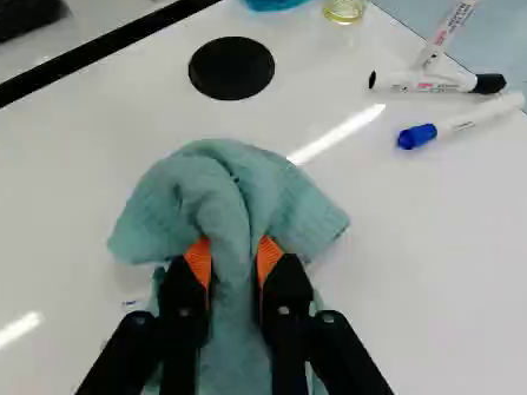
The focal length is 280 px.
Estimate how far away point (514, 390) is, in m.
0.174
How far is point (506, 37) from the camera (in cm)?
126.4
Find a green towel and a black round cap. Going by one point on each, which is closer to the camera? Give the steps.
Green towel: pixel (232, 192), depth ≈ 13.8 cm
Black round cap: pixel (232, 68), depth ≈ 28.9 cm
Comparison: 13.8 < 28.9
Closer: green towel
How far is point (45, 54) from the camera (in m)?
0.304
